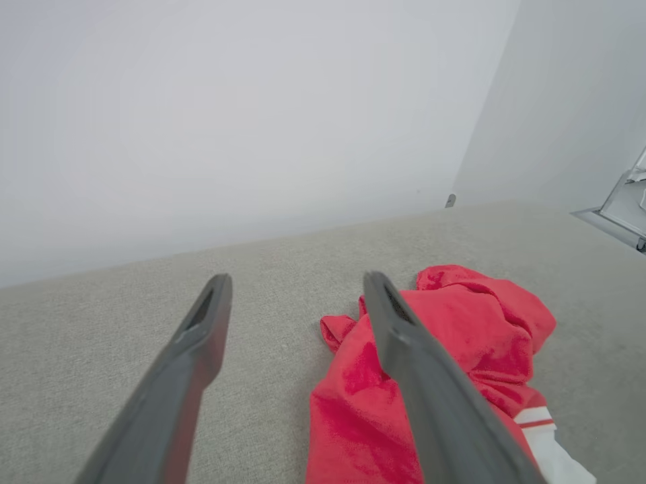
The image puts the point at (33, 156) at a depth of 37.4 centimeters.
The point at (156, 285) lies at roughly 36.1 centimeters from the camera.
From the viewpoint of this photo, the garment at (477, 335) is 25.8 centimeters away.
In camera coordinates, the point at (529, 112) has a depth of 85.8 centimeters.
The z-distance from the camera to the point at (482, 260) is 44.4 centimeters.
The straight-line distance between the garment at (477, 335) and the point at (529, 112) is 83.0 centimeters.
Relative to the camera, the point at (514, 116) sits at a depth of 83.7 centimeters.
From the viewpoint, the point at (62, 29) is farther than the point at (136, 367) by approximately 4.6 centimeters.
